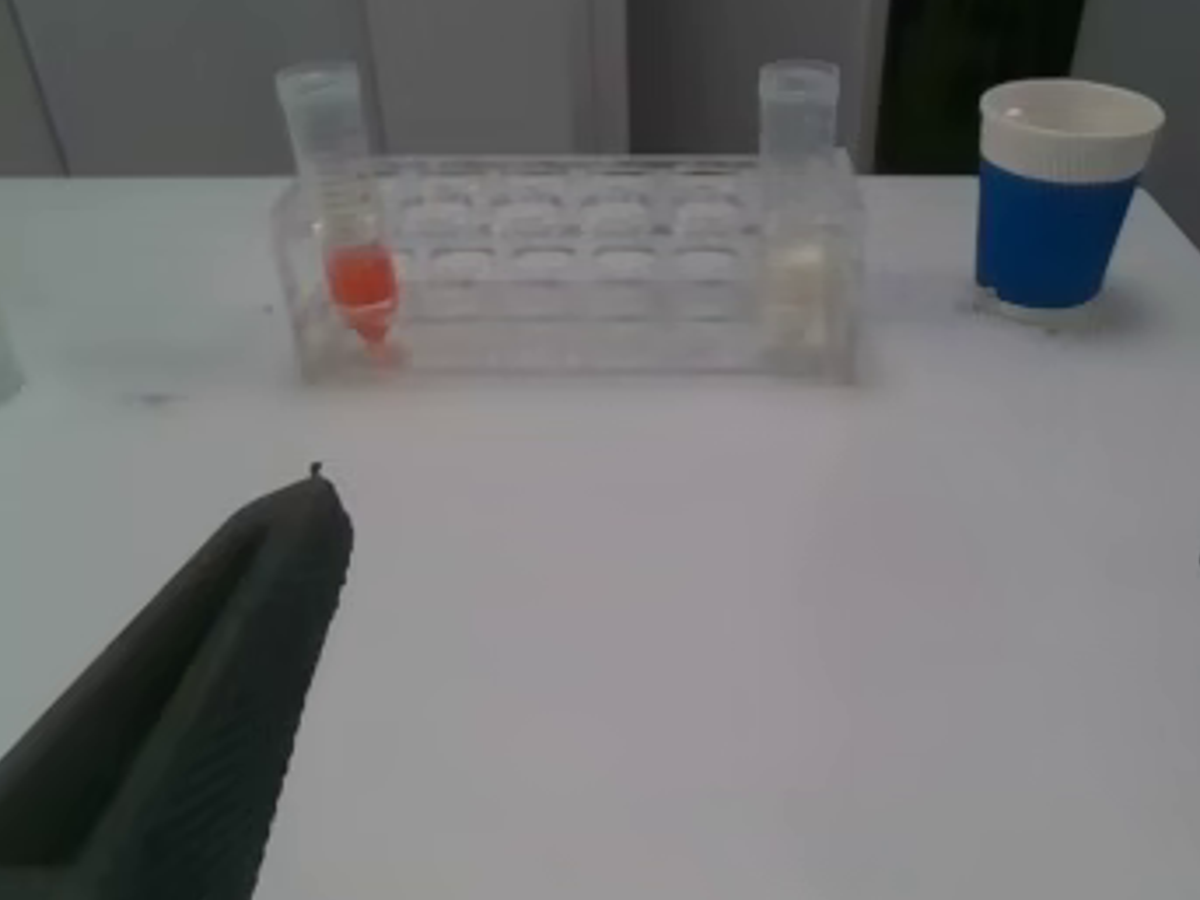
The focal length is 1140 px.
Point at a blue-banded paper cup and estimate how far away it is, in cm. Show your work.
Location: (1068, 131)
Edges: (1067, 310), (1072, 83)
Apparent size = √((1072 − 1067)² + (310 − 83)²) = 227 px
Physical size ≈ 10.2 cm
Distance from the camera = focal length × physical size / apparent size = 1140 × 10.2 / 227 = 51.2 cm
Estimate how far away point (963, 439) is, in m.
0.451
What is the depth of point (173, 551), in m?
0.397
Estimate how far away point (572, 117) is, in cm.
108.9
